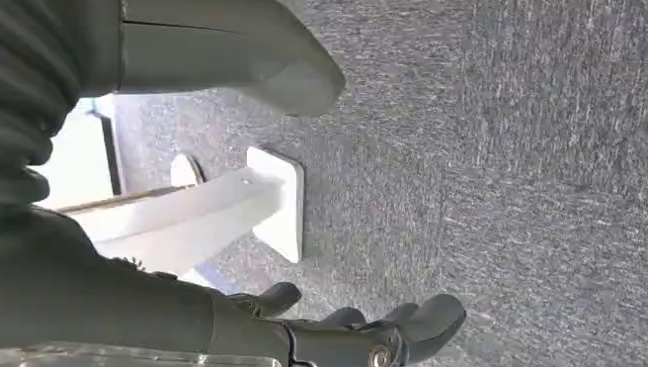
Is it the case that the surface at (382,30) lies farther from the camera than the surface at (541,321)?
yes

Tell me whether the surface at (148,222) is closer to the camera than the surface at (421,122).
no

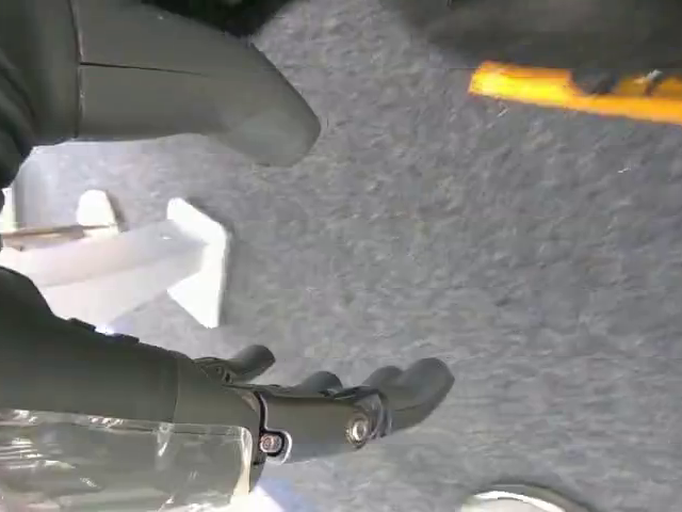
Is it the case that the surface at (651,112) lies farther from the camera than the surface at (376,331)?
no

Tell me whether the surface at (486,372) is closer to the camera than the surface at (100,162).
yes

